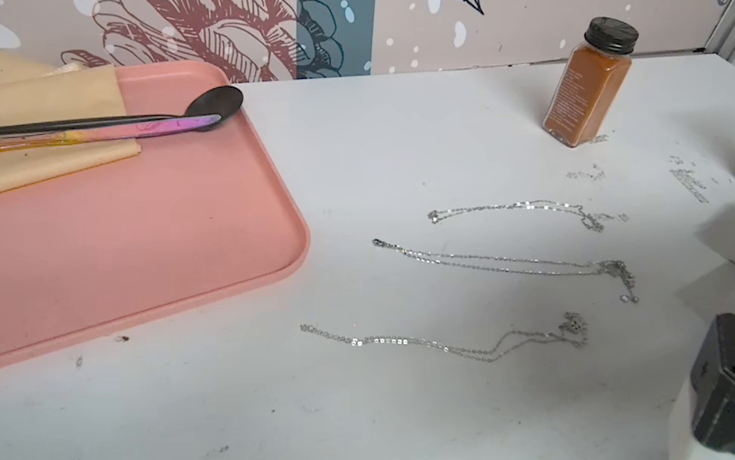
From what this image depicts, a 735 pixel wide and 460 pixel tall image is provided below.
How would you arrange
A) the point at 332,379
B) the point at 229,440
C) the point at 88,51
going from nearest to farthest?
the point at 229,440, the point at 332,379, the point at 88,51

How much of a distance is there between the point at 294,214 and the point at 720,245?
1.164 feet

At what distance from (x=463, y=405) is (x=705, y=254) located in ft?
0.863

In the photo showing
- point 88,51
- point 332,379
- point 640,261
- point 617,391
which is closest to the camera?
point 332,379

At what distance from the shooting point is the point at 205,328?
306 millimetres

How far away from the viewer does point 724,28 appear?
2.472ft

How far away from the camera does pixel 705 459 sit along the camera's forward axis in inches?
5.85

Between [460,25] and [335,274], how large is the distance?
37.4 centimetres

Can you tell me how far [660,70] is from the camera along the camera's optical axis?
2.165 feet

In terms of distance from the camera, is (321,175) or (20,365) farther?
(321,175)

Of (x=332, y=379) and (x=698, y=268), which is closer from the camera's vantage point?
(x=332, y=379)

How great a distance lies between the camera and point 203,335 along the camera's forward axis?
0.303 metres

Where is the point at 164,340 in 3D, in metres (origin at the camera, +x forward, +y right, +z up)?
(0.297, -0.118, -0.059)

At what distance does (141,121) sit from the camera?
41.1 centimetres

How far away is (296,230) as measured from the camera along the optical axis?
36.4cm

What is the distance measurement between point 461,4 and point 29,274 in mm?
489

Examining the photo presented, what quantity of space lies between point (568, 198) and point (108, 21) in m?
0.433

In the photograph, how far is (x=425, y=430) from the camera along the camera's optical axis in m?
0.284

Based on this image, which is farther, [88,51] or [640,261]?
[88,51]

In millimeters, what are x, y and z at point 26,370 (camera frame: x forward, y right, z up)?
(272, -181, -70)

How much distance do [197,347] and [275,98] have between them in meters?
0.262

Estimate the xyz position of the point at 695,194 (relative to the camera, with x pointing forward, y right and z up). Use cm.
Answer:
(47.6, 30.3, 3.2)

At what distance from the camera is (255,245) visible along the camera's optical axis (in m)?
0.351
